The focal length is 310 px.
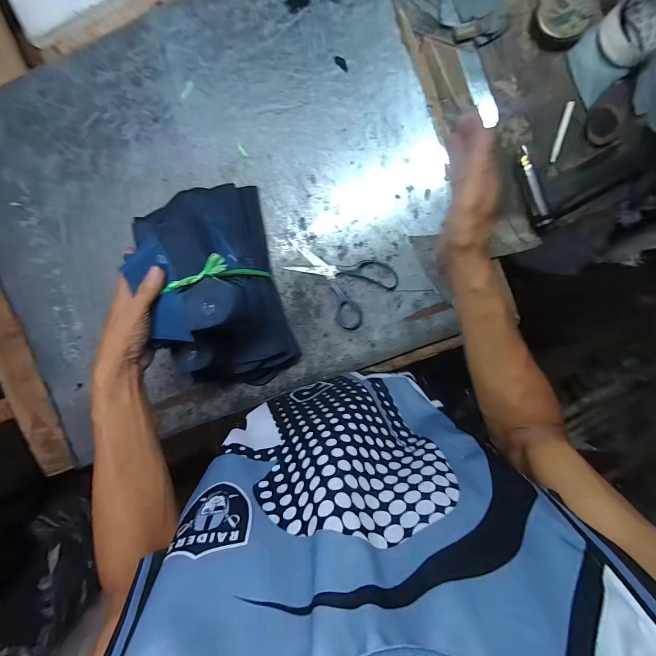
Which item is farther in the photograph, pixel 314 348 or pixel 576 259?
pixel 576 259

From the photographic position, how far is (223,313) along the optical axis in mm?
354

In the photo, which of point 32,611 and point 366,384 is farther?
point 32,611

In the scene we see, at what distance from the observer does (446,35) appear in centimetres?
45.7

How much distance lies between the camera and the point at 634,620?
0.509ft

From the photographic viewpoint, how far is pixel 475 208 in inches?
11.86

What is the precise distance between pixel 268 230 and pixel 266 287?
99 millimetres

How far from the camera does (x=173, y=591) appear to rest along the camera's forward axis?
19.9 centimetres

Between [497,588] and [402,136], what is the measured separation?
518 millimetres

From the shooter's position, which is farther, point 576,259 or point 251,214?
point 576,259

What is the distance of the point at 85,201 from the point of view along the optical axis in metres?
0.52

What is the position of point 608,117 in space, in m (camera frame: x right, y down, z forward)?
(0.414, -0.311, 0.445)

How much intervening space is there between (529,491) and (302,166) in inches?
19.07

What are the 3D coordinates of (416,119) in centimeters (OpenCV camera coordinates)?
(13.2, -31.1, 45.6)

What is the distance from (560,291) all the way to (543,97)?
1089mm

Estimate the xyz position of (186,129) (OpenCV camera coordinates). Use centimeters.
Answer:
(-22.2, -31.2, 48.7)

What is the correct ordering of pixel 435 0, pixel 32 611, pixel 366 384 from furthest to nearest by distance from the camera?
pixel 32 611 > pixel 435 0 > pixel 366 384

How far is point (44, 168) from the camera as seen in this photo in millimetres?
508

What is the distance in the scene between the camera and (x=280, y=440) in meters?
0.35

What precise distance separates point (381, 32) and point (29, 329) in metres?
0.73

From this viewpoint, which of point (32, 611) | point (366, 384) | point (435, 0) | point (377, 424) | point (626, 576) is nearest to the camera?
point (626, 576)

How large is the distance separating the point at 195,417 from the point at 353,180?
46.7cm

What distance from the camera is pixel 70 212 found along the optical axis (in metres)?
0.52
